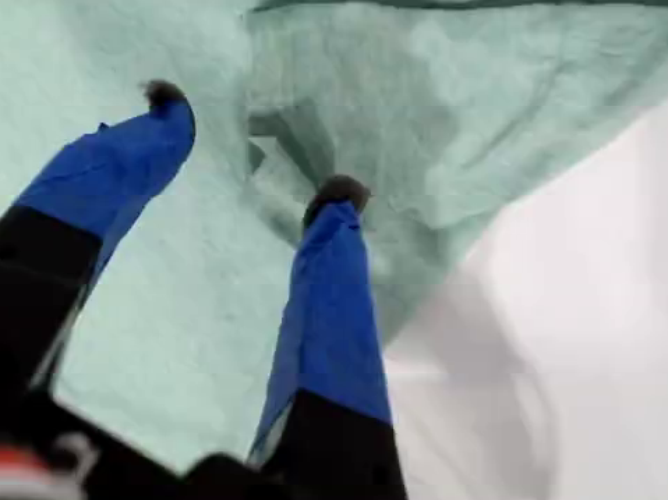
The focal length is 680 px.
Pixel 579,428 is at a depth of 0.271 m.
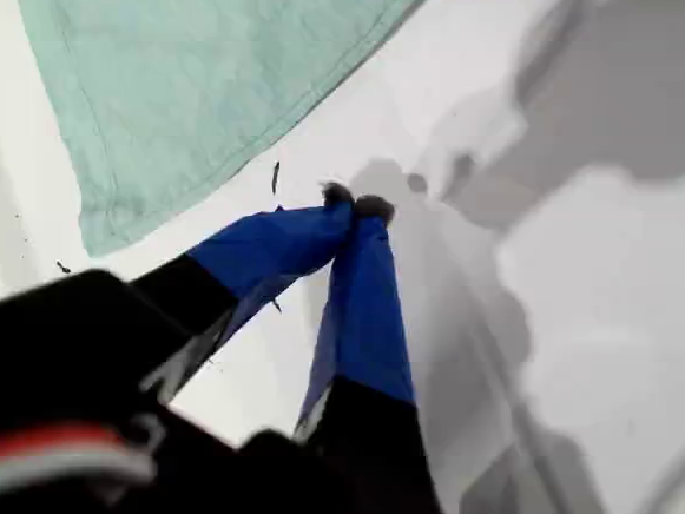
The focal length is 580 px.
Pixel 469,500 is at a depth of 0.192 m.
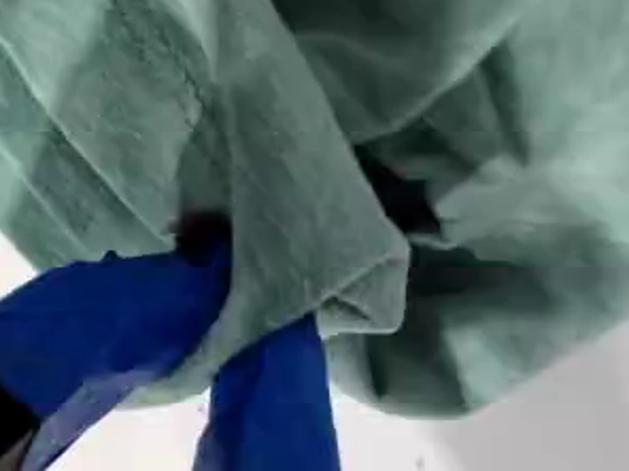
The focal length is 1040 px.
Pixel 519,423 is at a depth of 0.209 m.
